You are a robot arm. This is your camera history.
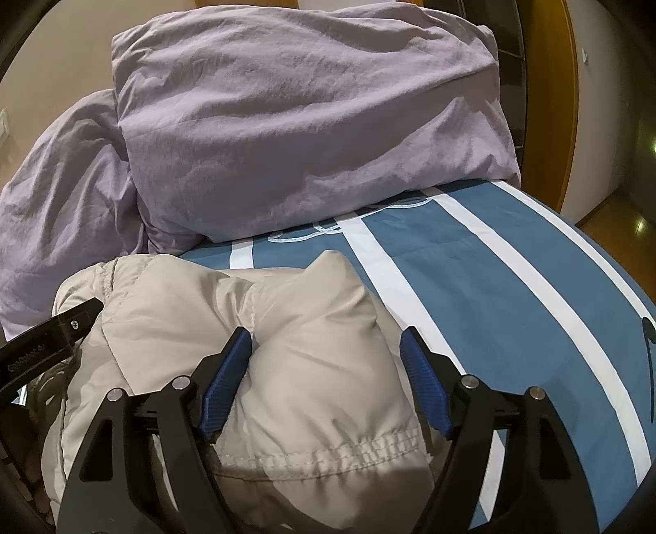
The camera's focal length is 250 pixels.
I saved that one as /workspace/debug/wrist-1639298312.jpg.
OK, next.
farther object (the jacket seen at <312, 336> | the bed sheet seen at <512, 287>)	The bed sheet.
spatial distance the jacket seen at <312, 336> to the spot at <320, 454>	1.9 in.
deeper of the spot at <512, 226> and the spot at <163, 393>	The spot at <512, 226>.
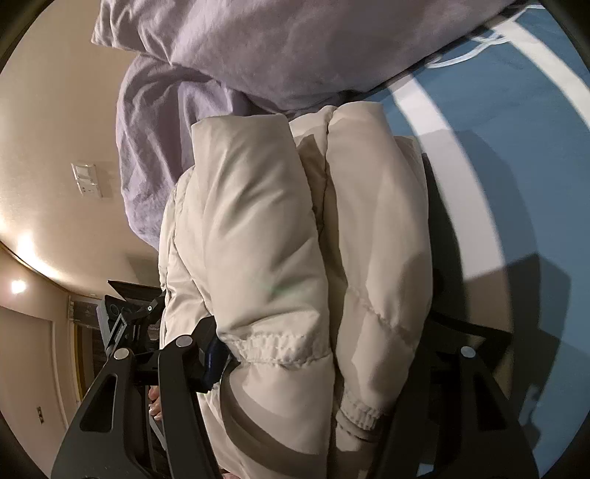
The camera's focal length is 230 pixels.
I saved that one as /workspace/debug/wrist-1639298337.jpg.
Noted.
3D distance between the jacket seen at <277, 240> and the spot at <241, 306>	1.1 in.
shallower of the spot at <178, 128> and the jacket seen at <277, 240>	The jacket seen at <277, 240>.
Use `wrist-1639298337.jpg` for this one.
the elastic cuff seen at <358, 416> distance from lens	2.4 in.
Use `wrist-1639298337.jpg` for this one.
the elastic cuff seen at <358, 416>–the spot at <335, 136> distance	4.5 in.
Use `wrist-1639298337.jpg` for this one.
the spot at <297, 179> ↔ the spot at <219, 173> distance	1.2 in.
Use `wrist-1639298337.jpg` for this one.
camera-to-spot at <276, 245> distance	3.1 in.
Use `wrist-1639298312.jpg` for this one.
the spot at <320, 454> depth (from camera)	2.7 in.
